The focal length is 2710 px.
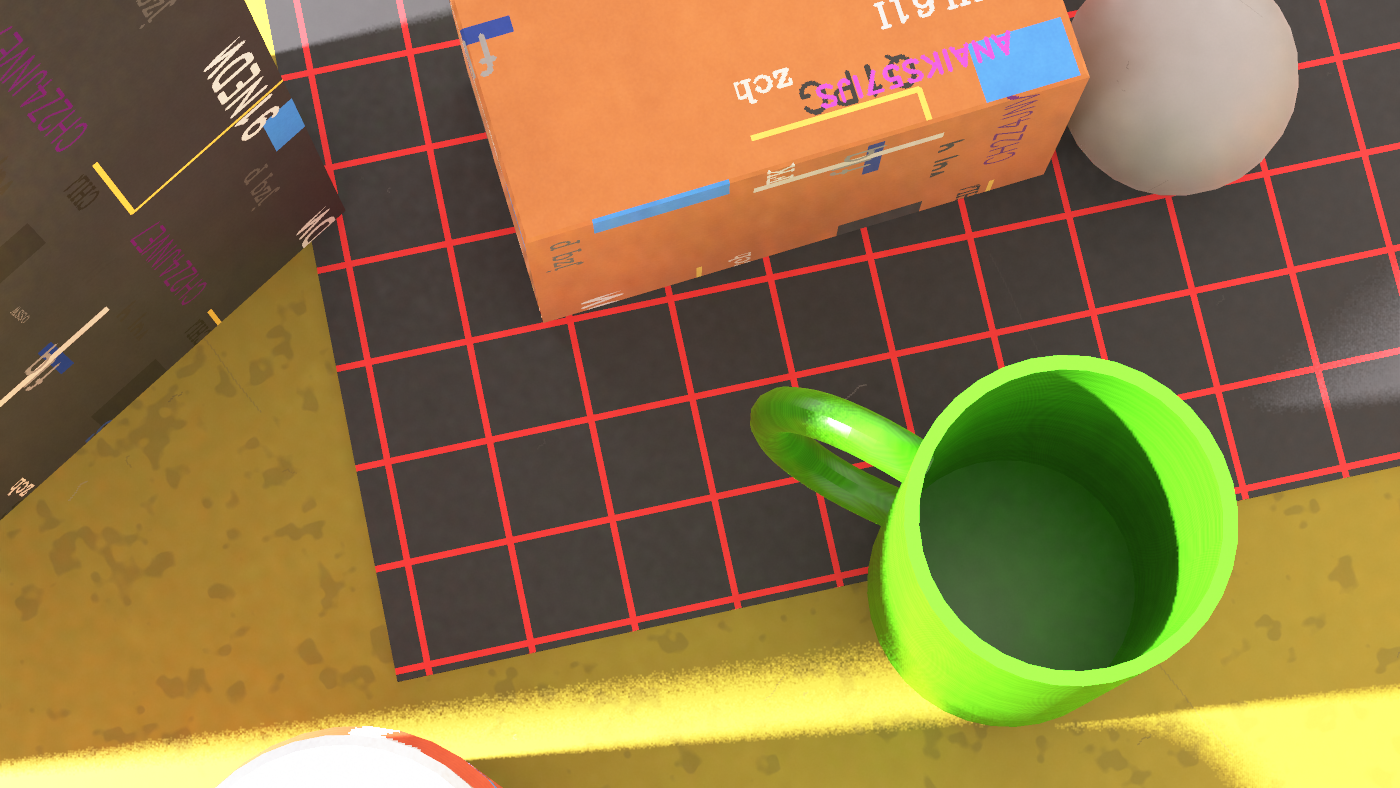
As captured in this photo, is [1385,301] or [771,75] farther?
[1385,301]

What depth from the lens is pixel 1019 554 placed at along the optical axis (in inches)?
25.53

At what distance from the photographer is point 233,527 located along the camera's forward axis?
0.654 m

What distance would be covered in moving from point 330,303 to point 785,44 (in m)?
0.141

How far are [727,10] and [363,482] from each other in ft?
0.491

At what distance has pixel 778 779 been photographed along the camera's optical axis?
64.3 centimetres

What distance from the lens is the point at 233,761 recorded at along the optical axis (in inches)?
25.32

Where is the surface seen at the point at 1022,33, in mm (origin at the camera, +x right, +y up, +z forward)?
(71, 79, 594)

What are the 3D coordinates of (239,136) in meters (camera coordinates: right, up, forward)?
(-0.097, 0.054, 0.571)

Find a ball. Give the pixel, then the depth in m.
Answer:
(1183, 90), 0.619 m

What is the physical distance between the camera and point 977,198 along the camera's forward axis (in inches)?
26.36

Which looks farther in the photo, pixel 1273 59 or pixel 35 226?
pixel 1273 59

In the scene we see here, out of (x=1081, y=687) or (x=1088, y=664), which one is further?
(x=1088, y=664)

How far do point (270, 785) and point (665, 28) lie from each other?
194mm

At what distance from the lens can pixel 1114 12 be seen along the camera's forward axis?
24.72 inches

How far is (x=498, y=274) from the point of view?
665mm

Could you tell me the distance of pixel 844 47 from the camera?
1.946 ft

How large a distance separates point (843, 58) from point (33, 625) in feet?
0.777
